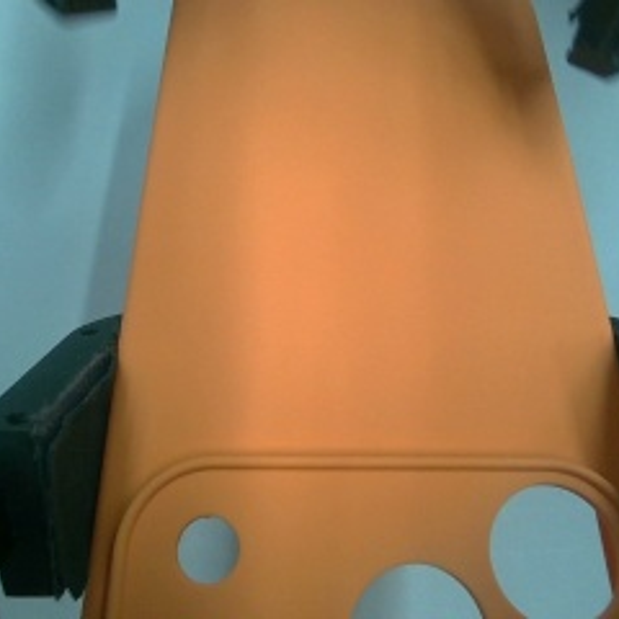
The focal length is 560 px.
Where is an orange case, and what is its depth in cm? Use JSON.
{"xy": [370, 372], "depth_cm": 7.5}
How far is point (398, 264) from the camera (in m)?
0.082
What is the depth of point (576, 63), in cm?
9.3
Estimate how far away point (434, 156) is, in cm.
8.9
